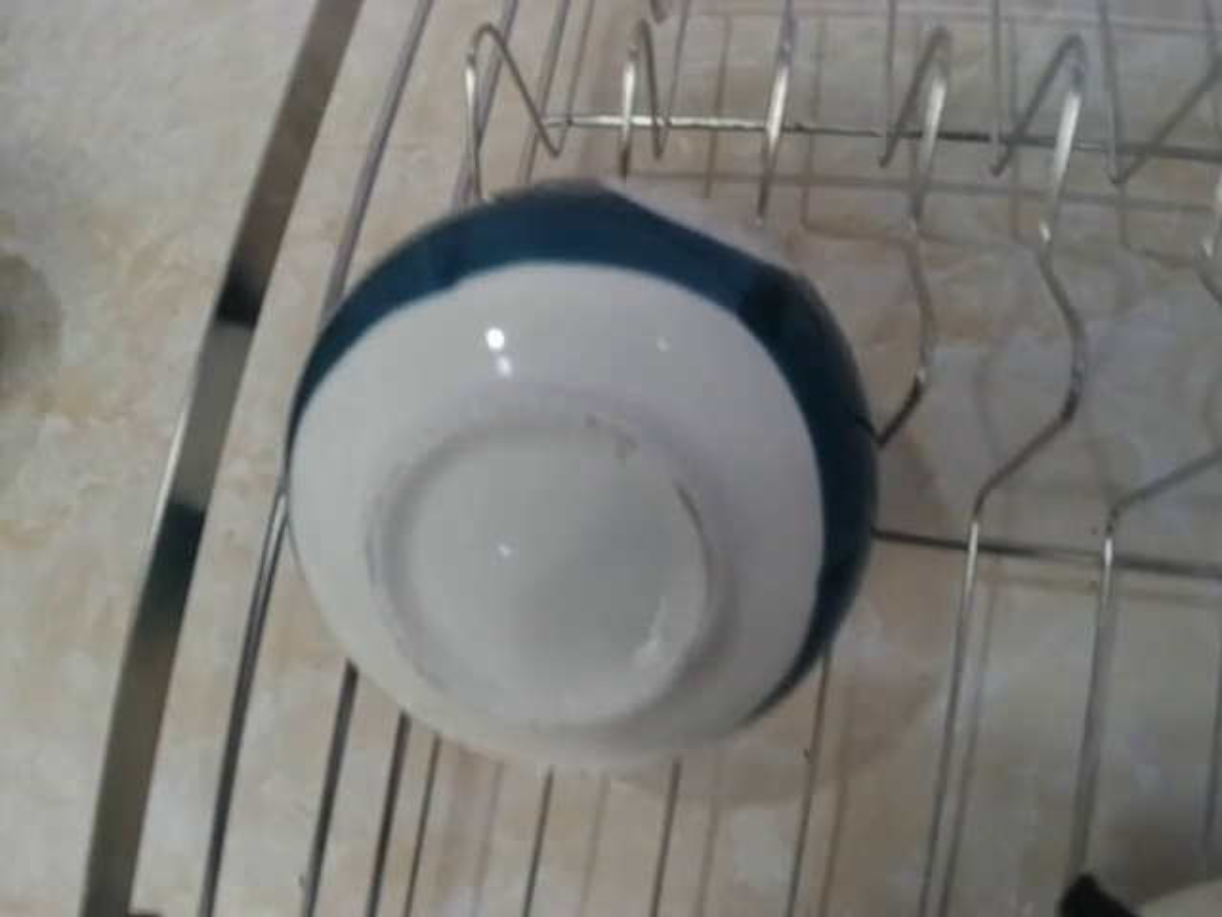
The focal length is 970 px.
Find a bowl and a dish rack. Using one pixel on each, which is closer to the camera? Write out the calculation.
Bowl: pixel (583, 486), depth ≈ 14.8 cm
Dish rack: pixel (1037, 119), depth ≈ 26.3 cm
Depths: 14.8 < 26.3
Answer: bowl
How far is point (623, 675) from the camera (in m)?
0.154
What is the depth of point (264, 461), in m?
0.302
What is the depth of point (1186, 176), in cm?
24.7
